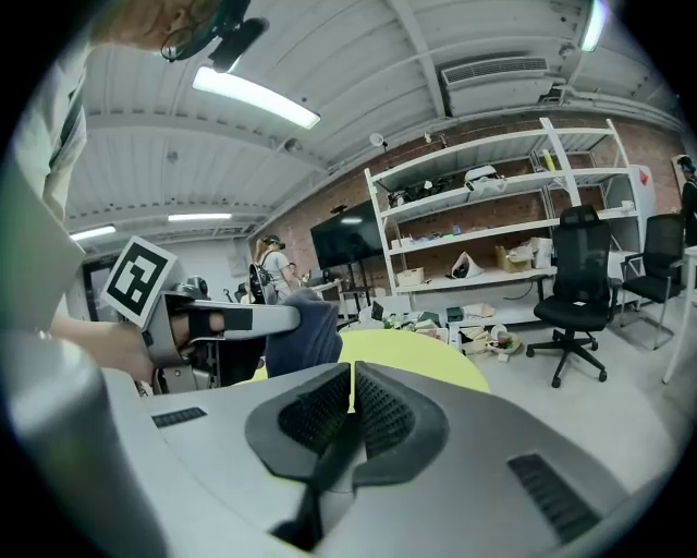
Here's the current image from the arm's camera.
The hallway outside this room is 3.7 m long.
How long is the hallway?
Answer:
3.7 m
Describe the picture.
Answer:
A fisheye view over a closed gripper shows a yellow round surface, another gripper holding dark fabric, and a workshop-like room with white shelves, black chairs and people in the background.
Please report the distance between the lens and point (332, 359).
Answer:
about 0.19 metres
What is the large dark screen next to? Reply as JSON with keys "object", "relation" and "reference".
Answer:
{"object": "large dark screen", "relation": "next to", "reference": "white shelving unit"}
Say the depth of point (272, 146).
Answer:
about 1.77 metres
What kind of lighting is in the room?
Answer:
Bright ceiling strip lights
